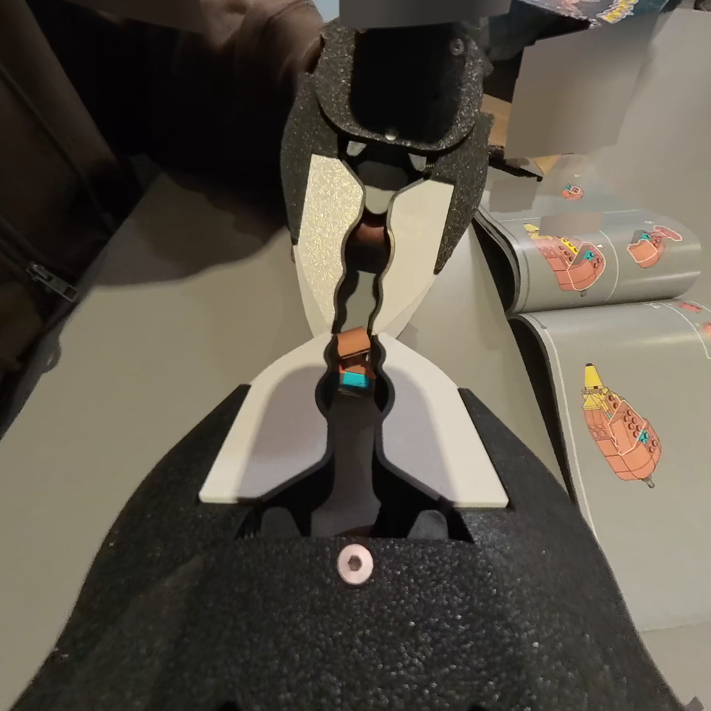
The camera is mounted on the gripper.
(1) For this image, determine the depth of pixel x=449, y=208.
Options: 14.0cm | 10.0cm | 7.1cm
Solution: 14.0cm
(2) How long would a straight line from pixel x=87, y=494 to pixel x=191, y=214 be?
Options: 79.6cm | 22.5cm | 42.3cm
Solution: 22.5cm
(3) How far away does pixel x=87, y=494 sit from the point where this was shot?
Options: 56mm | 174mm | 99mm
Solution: 174mm
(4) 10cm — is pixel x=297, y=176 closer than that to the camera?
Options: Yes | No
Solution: No
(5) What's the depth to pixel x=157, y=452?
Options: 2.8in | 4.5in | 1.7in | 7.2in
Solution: 7.2in
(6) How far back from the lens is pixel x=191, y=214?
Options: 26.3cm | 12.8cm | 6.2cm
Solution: 26.3cm
